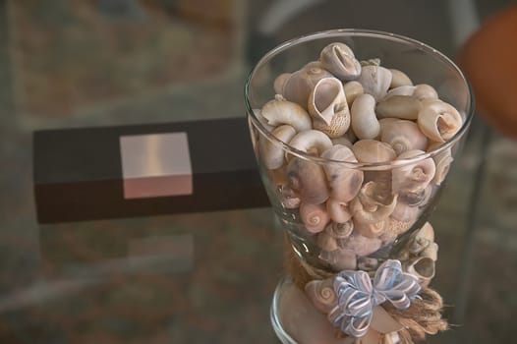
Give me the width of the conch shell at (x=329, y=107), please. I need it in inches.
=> 0.7 inches
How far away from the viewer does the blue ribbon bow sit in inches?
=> 26.8 inches
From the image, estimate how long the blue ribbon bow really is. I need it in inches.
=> 1.7 inches
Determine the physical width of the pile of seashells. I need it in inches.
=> 3.7 inches
